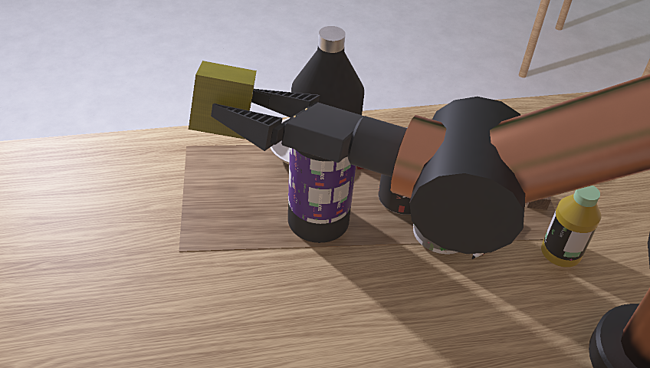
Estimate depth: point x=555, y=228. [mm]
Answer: 957 mm.
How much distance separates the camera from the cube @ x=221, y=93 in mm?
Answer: 725 mm.
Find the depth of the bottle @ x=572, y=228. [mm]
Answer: 932 mm.
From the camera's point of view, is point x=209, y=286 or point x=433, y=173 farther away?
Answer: Point x=209, y=286.
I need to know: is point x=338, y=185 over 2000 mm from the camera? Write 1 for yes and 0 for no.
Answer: 0
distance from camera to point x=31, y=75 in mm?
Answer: 2381 mm.
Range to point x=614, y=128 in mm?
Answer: 603 mm.
